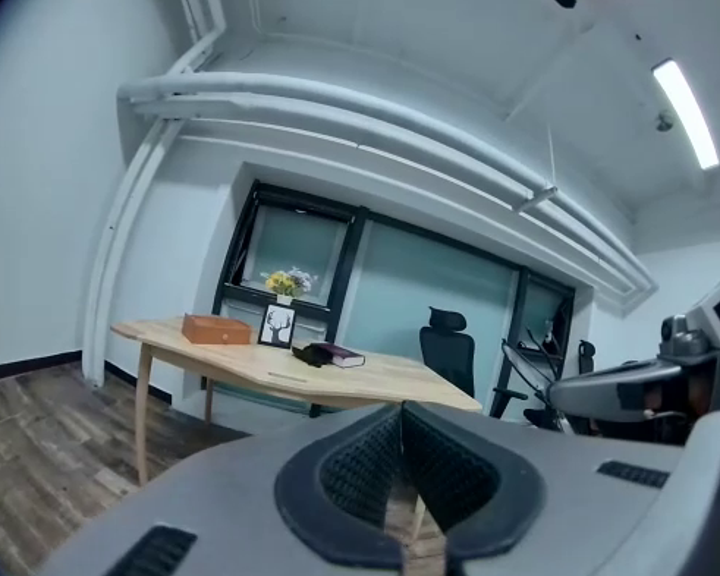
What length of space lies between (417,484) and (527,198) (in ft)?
5.88

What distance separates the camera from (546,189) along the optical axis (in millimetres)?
1062

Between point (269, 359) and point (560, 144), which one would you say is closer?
point (269, 359)

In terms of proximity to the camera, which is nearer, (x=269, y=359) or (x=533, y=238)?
(x=269, y=359)

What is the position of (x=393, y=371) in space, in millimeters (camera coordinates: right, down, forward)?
(154, 402, 1007)

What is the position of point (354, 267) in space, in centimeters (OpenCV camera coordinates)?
(-5.0, -16.8, 181.2)

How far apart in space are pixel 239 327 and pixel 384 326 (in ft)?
3.81

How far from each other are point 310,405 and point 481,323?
1.71 m

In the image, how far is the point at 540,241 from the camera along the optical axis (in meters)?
1.59

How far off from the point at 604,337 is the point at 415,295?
2463 mm

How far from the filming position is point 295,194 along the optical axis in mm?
1744

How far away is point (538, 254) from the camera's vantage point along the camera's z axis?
5.281 ft

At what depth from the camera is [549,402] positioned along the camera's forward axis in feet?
0.40

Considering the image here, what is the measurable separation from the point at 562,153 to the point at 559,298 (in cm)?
175.5

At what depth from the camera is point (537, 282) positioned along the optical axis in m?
1.90

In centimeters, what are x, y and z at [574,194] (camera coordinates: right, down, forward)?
(220.3, -105.6, 158.6)

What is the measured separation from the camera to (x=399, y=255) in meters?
1.84

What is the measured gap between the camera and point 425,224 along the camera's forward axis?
68.38 inches

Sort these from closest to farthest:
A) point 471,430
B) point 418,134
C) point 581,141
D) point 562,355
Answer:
point 471,430
point 418,134
point 581,141
point 562,355

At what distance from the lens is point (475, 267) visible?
74.66 inches

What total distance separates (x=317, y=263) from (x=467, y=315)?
1412mm

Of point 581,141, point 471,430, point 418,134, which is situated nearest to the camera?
point 471,430

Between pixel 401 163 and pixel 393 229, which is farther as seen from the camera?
pixel 393 229
